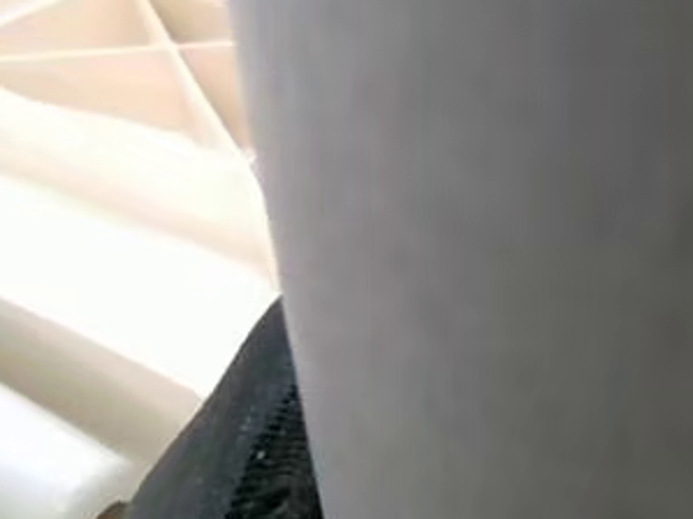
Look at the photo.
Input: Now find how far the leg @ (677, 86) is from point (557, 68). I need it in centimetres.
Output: 0.6 centimetres
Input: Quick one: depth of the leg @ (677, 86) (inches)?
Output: 1.7 inches
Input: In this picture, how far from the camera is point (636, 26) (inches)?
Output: 1.6 inches
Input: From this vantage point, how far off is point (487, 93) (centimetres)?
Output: 4.5 centimetres
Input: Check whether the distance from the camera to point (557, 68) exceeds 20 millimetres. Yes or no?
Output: Yes
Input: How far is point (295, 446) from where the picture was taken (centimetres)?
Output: 6.6 centimetres
